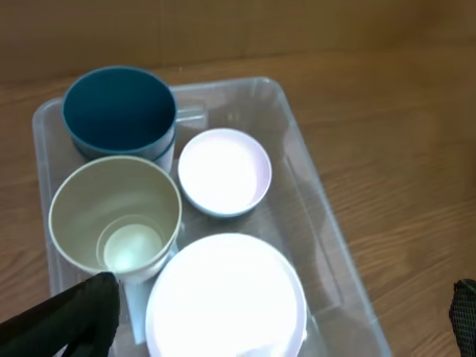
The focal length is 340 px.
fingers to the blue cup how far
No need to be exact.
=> 30 cm
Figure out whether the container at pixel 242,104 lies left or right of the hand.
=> Left
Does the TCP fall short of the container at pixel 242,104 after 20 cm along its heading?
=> Yes
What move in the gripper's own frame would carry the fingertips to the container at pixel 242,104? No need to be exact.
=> Left by 6 cm, down by 5 cm and forward by 38 cm
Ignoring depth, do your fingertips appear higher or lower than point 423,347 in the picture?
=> Higher
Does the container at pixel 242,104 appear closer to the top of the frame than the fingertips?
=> Yes
